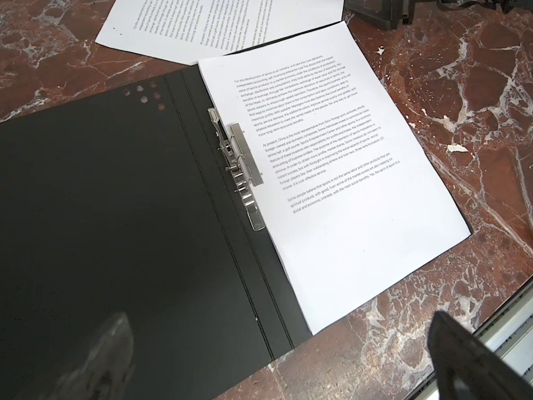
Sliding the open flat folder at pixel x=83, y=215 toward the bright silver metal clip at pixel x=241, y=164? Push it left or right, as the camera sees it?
right
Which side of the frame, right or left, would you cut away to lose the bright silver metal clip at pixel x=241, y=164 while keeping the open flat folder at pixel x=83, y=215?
right
